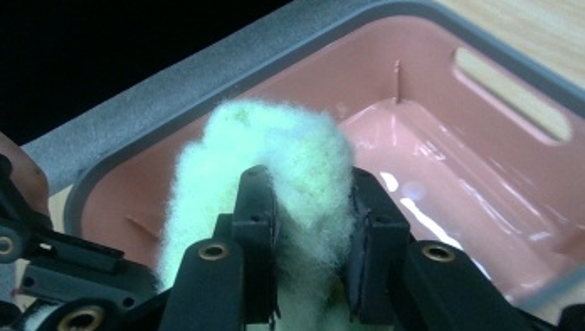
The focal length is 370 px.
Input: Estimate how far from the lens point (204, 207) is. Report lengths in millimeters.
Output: approx. 94 millimeters
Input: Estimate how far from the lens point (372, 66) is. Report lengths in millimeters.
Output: approx. 282 millimeters
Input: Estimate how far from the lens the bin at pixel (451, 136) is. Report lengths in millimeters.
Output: approx. 277 millimeters
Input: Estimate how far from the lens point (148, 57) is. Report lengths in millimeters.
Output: approx. 1285 millimeters
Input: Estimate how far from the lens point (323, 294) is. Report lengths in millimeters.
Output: approx. 88 millimeters
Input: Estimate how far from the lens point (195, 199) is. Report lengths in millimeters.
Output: approx. 95 millimeters
